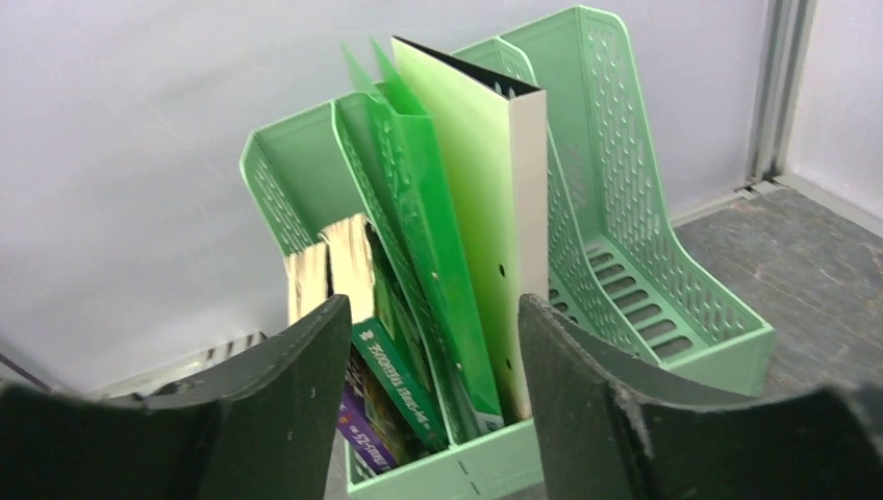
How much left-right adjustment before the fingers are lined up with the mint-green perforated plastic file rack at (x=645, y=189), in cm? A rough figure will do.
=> For the mint-green perforated plastic file rack at (x=645, y=189): 19 cm to the right.
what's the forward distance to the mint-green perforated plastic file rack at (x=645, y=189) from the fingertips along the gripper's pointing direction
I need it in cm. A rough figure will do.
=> Looks like 23 cm.
